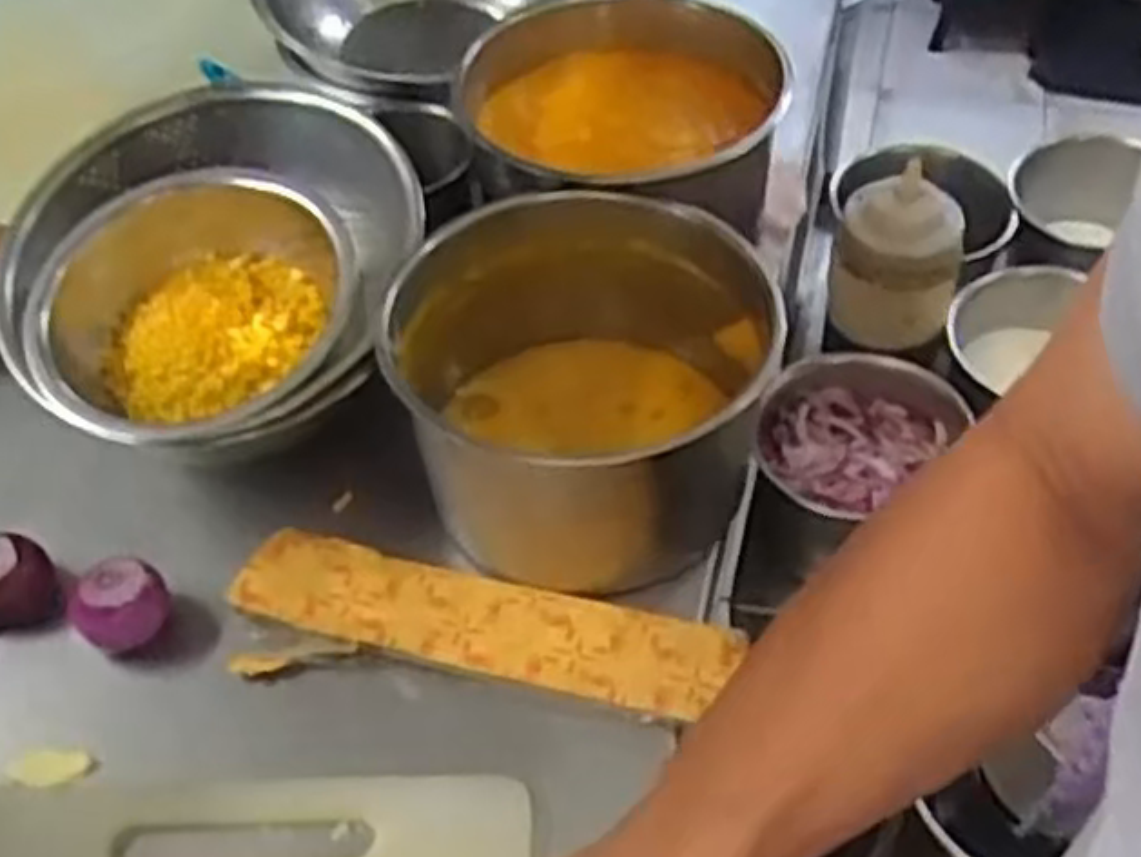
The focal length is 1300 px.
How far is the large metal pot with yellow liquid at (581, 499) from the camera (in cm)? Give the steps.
Endpoints: (376, 352), (783, 352)
Real size ~ 21.2 cm
Apparent size = 783 - 376 = 407 px
Distance = focal length * real size / apparent size = 1300 * 21.2 / 407 = 67.7 cm
